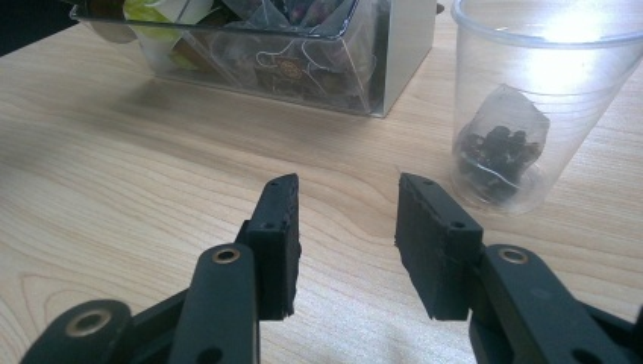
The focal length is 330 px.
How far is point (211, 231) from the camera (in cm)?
18.9
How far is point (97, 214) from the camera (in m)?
0.212
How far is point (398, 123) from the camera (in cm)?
23.5
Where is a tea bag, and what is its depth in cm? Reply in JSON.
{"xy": [499, 146], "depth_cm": 14.7}
